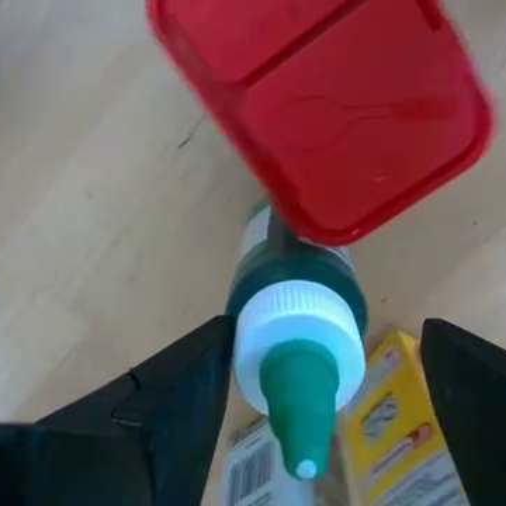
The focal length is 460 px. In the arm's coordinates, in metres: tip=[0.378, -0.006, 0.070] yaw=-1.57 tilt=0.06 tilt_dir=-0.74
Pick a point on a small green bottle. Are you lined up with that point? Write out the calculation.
Small green bottle: pixel (294, 298)
Spot straight below the gripper: (325, 337)
Gap right in the picture ≈ -0.009 m
Gap up in the picture ≈ 0.016 m
Picture right, in the arm's axes = (cos(yaw), sin(yaw)) = (cos(-1.57), sin(-1.57)) = (0.001, -1.000)
Picture up, in the arm's axes = (-sin(yaw), cos(yaw)) = (1.000, 0.001)
Move = gap right × picture right + gap up × picture up = -0.009 × (0.001, -1.000) + 0.016 × (1.000, 0.001) = (0.016, 0.009) m
Goal = tip + move = (0.378, -0.006) + (0.016, 0.009) = (0.394, 0.003) m
Length of the move = √(0.016² + 0.009²) = 0.018 m
Lined up (within 0.02 m)? 0.018 < 0.02, so yes
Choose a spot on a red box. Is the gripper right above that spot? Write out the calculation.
Red box: pixel (322, 113)
Spot straight below the gripper: (325, 337)
Gap right in the picture ≈ -0.003 m
Gap up in the picture ≈ 0.052 m
Picture right, in the arm's axes = (cos(yaw), sin(yaw)) = (cos(-1.57), sin(-1.57)) = (0.001, -1.000)
Picture up, in the arm's axes = (-sin(yaw), cos(yaw)) = (1.000, 0.001)
Move = gap right × picture right + gap up × picture up = -0.003 × (0.001, -1.000) + 0.052 × (1.000, 0.001) = (0.052, 0.003) m
Goal = tip + move = (0.378, -0.006) + (0.052, 0.003) = (0.430, -0.003) m
Length of the move = √(0.052² + 0.003²) = 0.052 m
Lined up (within 0.02 m)? 0.052 ≥ 0.02, so no
